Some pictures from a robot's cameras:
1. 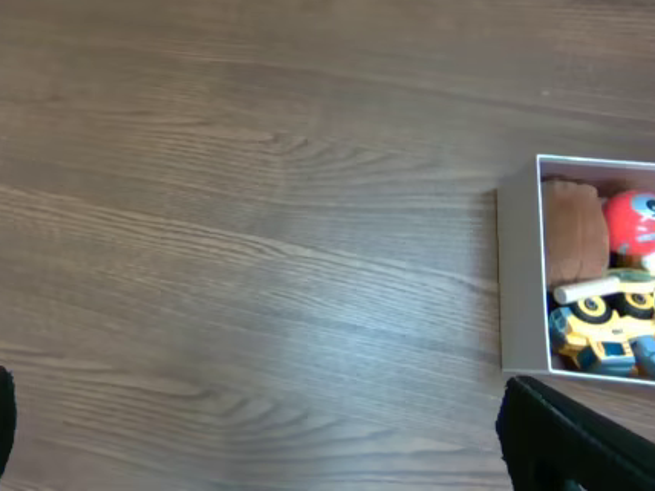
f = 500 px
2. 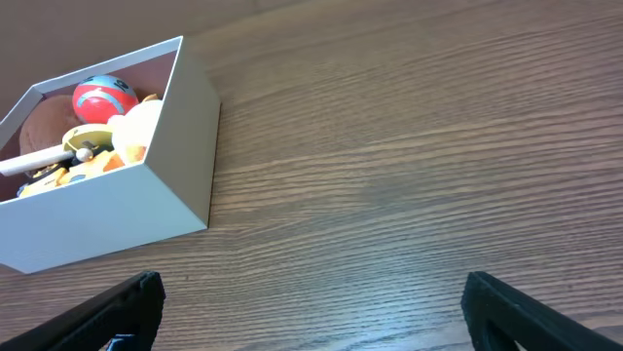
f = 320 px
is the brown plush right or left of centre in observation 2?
Left.
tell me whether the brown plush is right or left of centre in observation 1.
Right.
